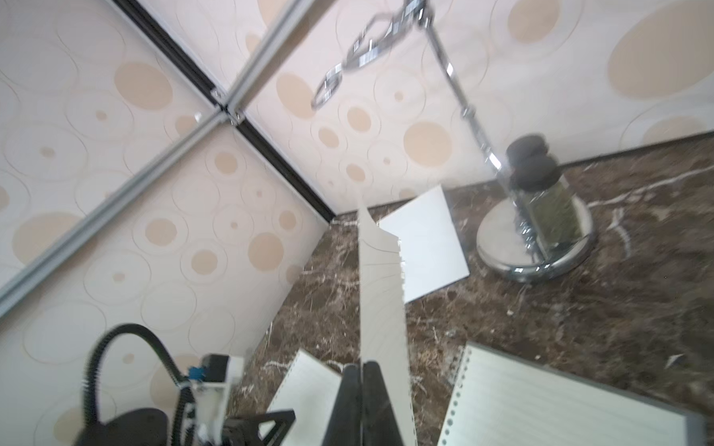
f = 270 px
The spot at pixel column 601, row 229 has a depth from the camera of 0.328 m.
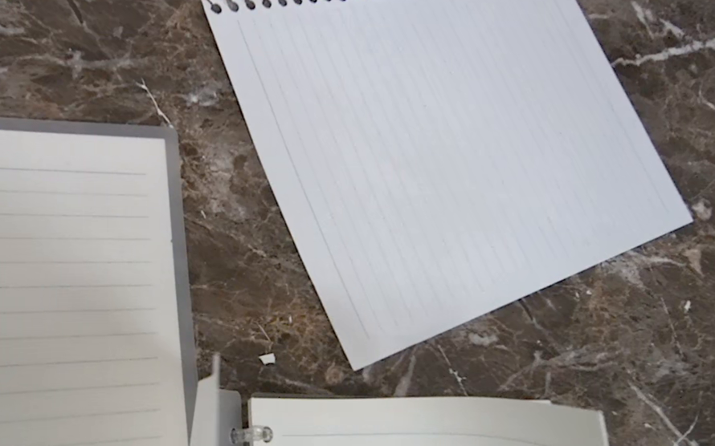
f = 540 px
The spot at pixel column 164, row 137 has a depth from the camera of 0.217 m.
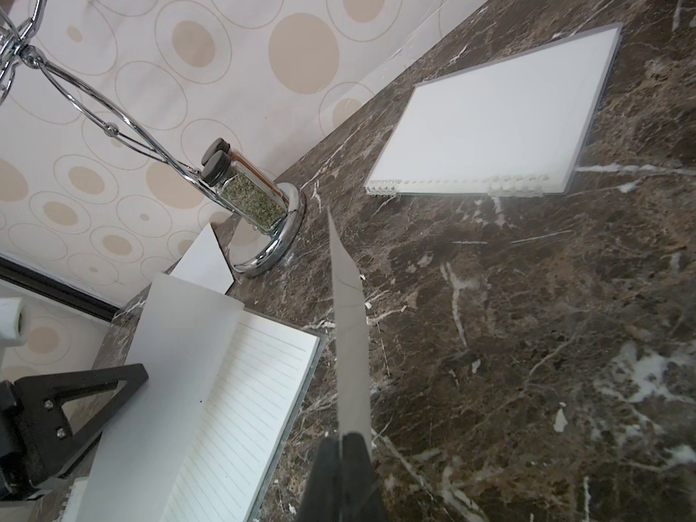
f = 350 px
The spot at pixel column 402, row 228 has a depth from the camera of 0.343 m.
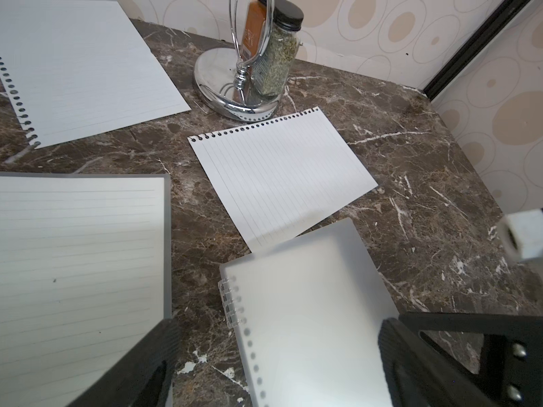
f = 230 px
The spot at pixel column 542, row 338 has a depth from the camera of 0.119 m.
